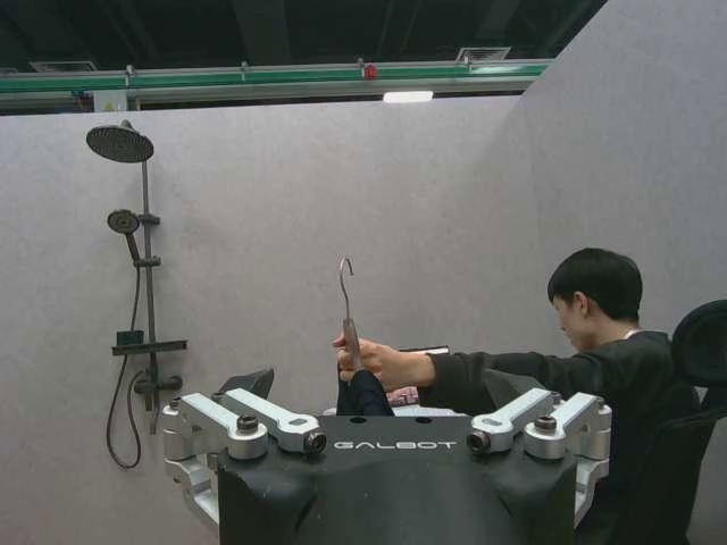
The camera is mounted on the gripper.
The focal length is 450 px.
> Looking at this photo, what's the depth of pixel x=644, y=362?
around 85.5cm
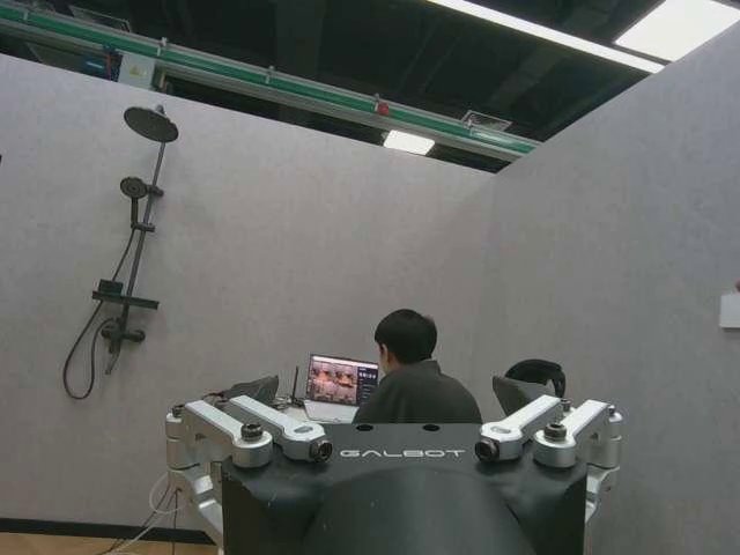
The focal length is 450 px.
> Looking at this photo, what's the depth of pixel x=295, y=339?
around 236.3cm
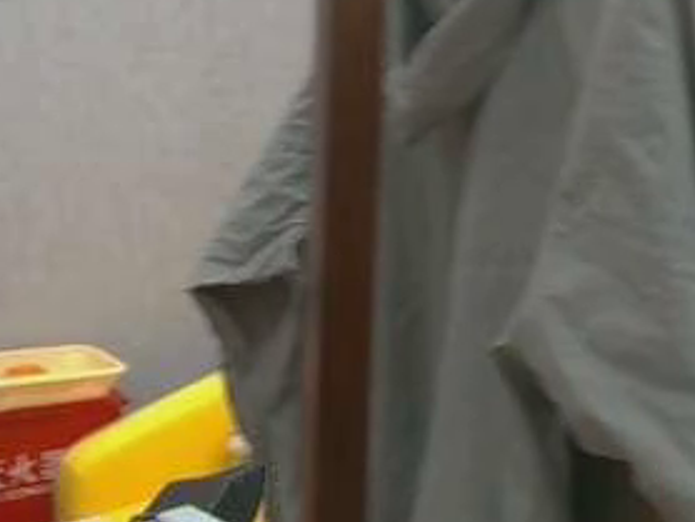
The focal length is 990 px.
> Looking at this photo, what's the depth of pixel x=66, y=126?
around 212.6cm
